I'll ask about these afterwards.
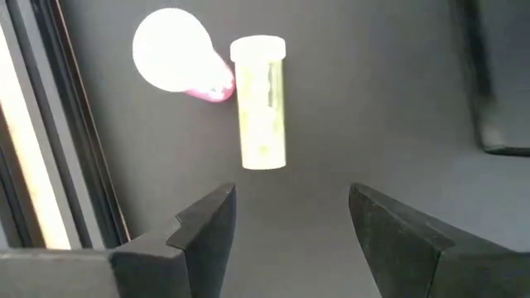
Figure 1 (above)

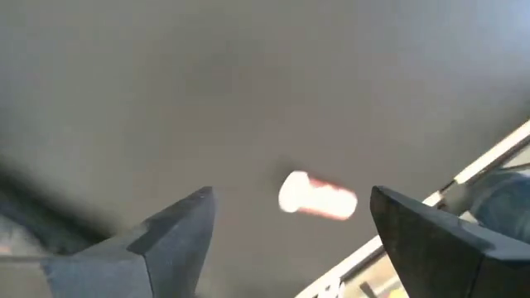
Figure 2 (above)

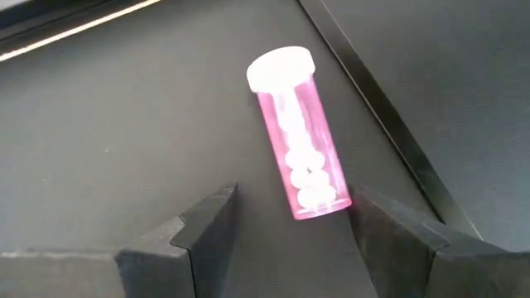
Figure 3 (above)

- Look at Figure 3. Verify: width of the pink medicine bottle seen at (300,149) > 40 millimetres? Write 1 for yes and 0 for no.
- 0
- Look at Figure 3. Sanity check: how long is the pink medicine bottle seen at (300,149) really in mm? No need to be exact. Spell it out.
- Sixty-six millimetres.
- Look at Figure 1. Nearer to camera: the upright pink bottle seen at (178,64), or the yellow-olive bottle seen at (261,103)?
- The upright pink bottle.
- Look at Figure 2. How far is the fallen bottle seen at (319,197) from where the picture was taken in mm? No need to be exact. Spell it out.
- Two hundred twenty-eight millimetres.
